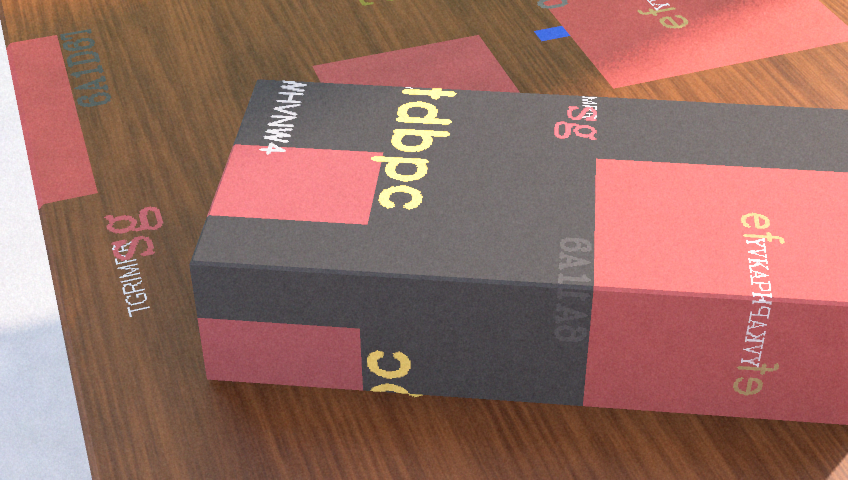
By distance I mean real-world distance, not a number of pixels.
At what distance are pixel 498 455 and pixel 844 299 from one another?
0.311ft

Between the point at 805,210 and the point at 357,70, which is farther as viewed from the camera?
the point at 357,70

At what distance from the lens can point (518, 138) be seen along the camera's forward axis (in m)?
0.39

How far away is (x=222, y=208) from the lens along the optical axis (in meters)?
0.37

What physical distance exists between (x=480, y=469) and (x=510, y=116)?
106 mm

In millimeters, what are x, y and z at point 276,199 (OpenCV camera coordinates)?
(-40, -11, 368)

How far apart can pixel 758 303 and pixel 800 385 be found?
31 millimetres

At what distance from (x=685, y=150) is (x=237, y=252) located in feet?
0.42

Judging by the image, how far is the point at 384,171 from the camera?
0.38m

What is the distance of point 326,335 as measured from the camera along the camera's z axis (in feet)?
1.18

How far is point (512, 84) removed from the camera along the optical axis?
489 mm

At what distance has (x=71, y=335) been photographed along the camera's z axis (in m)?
0.39

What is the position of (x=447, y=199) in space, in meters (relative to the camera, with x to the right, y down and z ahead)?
(0.006, -0.011, 0.368)

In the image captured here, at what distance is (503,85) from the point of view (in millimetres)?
488

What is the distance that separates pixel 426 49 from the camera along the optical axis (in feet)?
1.67

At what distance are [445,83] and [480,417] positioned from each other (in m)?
0.16

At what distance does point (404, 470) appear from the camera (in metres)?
0.35

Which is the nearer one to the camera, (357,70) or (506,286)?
(506,286)

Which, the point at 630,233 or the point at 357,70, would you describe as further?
the point at 357,70

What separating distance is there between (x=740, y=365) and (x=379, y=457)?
0.313ft

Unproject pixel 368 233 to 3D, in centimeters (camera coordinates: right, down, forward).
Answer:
(-1.4, -0.2, 35.7)
